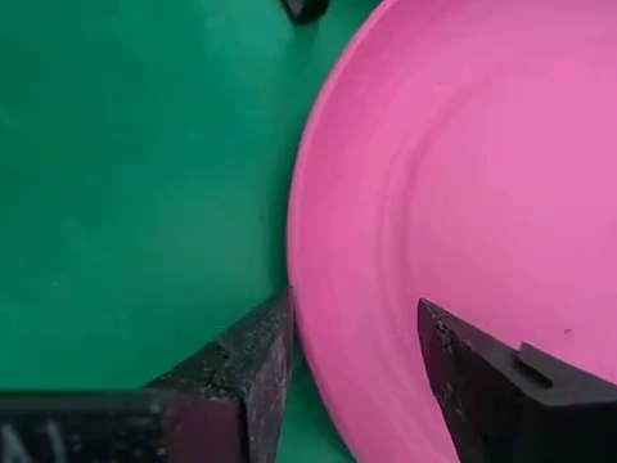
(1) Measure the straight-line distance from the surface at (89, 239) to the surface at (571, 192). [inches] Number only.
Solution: 6.0
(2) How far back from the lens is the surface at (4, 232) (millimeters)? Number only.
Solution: 113
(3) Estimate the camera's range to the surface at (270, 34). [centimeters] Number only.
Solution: 14.4
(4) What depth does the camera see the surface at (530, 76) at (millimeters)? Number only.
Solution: 137
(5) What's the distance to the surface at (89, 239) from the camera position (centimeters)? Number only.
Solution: 11.7
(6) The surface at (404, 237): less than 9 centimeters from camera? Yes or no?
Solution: no
